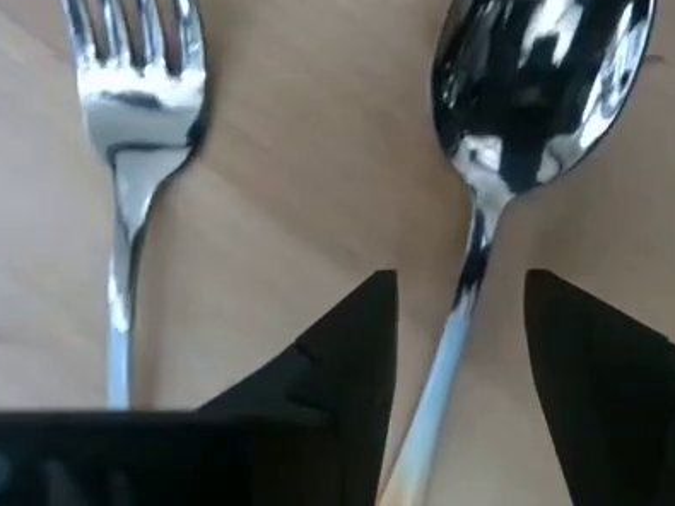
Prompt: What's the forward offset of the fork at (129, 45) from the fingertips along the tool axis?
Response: Approx. 0.4 inches

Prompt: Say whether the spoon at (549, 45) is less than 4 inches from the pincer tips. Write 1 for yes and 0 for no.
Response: 1

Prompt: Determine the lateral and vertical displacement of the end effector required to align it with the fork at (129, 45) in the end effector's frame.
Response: Left: 2.5 inches / up: 1.8 inches

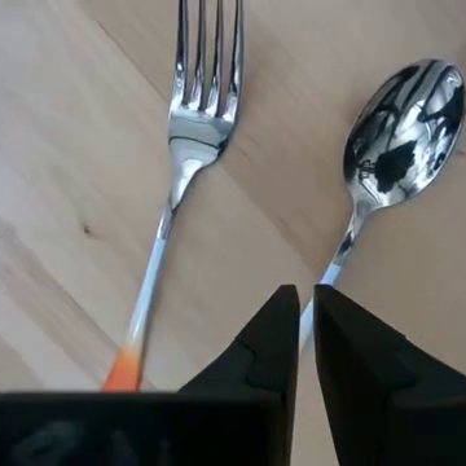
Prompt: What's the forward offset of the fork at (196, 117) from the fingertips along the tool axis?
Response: Approx. 2.6 inches

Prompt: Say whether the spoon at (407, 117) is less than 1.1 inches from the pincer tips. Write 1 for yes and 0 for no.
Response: 0

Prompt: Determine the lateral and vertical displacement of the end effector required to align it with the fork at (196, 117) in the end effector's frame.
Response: Left: 1.5 inches / up: 1.6 inches

